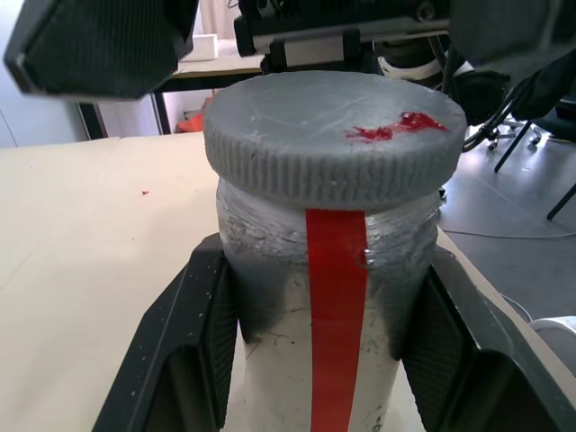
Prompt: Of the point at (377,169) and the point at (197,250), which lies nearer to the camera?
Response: the point at (377,169)

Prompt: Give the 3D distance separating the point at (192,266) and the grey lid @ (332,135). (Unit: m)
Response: 0.038 m

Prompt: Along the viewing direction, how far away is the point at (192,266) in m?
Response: 0.072 m

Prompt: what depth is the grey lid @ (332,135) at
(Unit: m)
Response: 0.057 m

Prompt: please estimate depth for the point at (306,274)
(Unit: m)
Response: 0.061 m

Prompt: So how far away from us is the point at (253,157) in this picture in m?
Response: 0.056 m

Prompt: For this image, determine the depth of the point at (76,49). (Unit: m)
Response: 0.074 m

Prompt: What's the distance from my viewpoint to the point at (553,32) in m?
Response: 0.075 m

